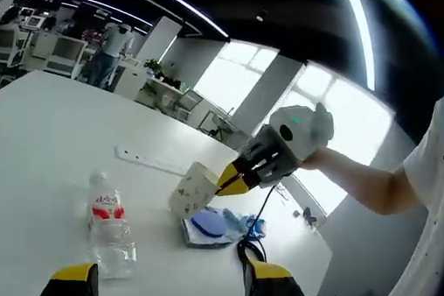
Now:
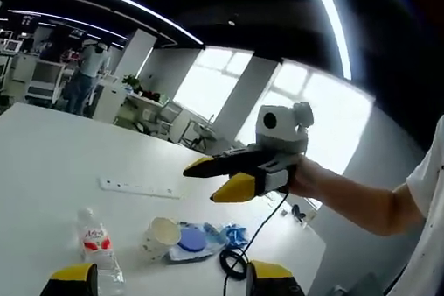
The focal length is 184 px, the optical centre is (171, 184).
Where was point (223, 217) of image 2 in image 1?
[239, 207]
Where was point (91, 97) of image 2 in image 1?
[111, 77]
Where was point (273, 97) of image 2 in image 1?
[294, 97]
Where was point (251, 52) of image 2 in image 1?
[276, 51]
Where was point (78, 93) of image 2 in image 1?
[98, 71]
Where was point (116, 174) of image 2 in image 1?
[134, 147]
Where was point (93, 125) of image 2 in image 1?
[113, 99]
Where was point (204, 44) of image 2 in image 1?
[229, 37]
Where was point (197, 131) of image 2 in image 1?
[216, 122]
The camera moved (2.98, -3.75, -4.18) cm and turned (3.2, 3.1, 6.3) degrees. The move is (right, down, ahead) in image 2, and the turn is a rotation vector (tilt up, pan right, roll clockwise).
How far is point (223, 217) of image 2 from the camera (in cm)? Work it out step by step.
In image 1: (239, 207)
Lens distortion: small
With the camera's turn undone = (239, 207) rotated by (-3.2, -3.1, -6.3) degrees = (231, 210)
Parallax in x = 231 - 223 = 8 px, too small to triangulate
Estimated depth ≈ 69.2 cm
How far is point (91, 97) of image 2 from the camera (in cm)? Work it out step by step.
In image 1: (111, 77)
Lens distortion: too large to triangulate
Estimated depth ≈ 252.5 cm
